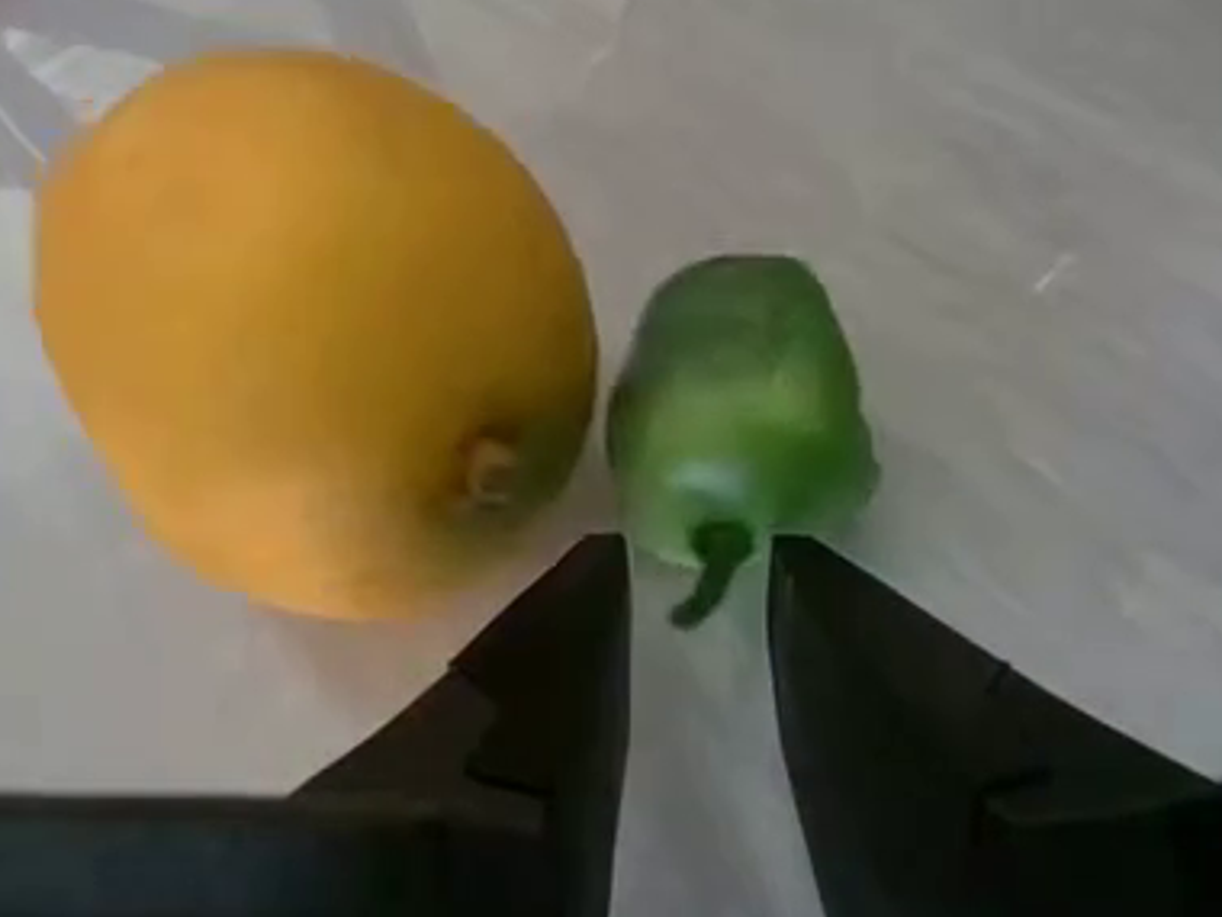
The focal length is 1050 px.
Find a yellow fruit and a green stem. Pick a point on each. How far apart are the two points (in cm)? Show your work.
Yellow fruit: pixel (319, 316), depth ≈ 9.1 cm
Green stem: pixel (718, 542), depth ≈ 10.8 cm
Gap across the image ≈ 4.2 cm
Depth gap = 10.8 − 9.1 = 1.7 cm
Total distance = √(gap across the image² + depth gap²) = √(4.2² + 1.7²) = 4.5 cm
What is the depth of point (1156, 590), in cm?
11.2
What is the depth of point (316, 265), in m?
0.092
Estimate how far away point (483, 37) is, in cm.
19.4
